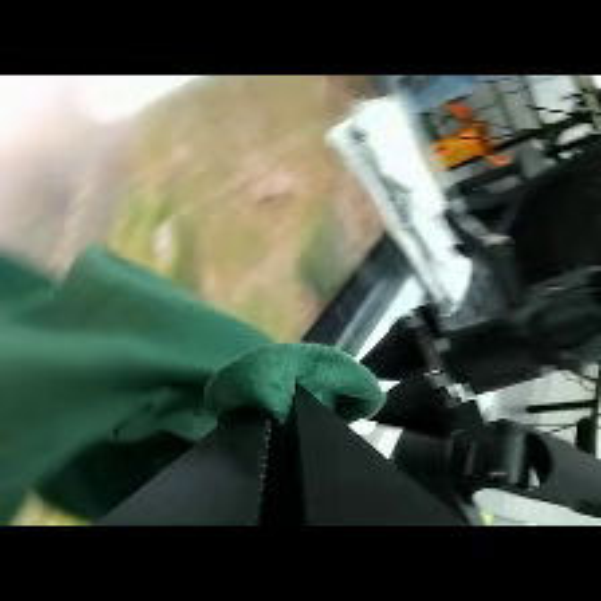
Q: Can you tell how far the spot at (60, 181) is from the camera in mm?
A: Roughly 490 mm from the viewpoint.
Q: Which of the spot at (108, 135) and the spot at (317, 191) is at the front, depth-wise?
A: That's the spot at (108, 135).
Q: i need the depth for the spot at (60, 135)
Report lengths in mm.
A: Roughly 498 mm from the viewpoint.
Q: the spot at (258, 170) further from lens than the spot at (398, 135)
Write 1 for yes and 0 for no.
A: 0
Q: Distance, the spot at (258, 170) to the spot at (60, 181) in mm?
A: Around 247 mm.
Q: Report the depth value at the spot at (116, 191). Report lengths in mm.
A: That's 529 mm.
